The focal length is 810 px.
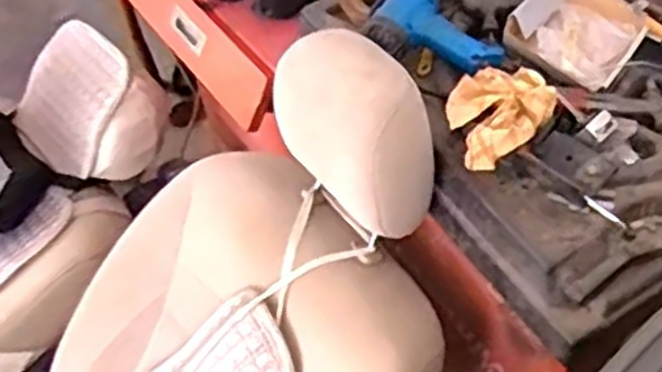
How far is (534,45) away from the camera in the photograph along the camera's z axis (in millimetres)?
949

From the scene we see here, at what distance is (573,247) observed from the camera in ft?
2.687

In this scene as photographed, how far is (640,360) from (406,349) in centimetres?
35.0

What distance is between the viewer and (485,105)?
33.92 inches

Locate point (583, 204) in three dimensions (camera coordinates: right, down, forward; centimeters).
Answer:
(26.7, 2.0, 82.5)

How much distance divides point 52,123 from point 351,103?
0.876 metres

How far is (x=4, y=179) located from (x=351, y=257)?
2.411 ft

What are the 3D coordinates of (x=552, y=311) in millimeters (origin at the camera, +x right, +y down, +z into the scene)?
(229, 131, 813)

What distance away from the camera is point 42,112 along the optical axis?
155.9cm

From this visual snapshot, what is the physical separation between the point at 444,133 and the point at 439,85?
0.192 ft

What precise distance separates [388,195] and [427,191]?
0.196ft

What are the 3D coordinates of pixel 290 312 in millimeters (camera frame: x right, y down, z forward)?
(-41, 146, 969)

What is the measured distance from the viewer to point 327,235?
1.008 metres

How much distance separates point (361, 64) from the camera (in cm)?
84.0

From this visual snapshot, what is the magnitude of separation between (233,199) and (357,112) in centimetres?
31.8

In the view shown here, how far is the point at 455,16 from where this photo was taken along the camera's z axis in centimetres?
102.3

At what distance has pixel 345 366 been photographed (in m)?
0.921

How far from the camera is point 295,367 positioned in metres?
0.957
